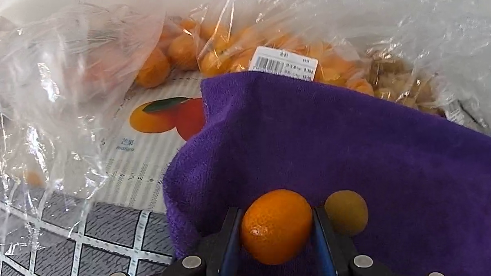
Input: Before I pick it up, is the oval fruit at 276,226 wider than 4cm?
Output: no
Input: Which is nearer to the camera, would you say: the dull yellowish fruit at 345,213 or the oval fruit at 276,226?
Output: the oval fruit
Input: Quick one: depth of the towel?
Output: 17.7cm
